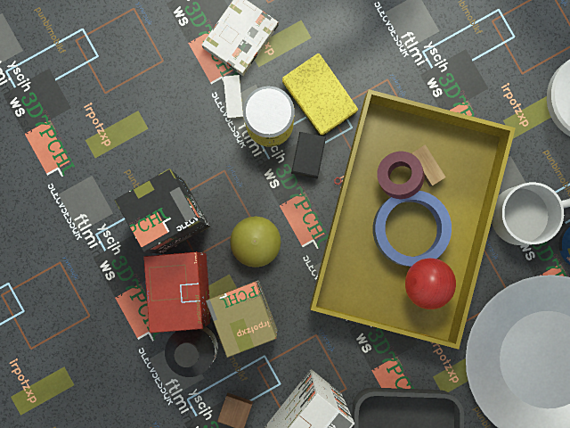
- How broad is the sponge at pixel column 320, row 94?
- About 0.06 meters.
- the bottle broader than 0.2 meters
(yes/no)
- No.
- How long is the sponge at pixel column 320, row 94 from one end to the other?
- About 0.10 meters.
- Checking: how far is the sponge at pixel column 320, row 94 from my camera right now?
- About 1.53 meters.
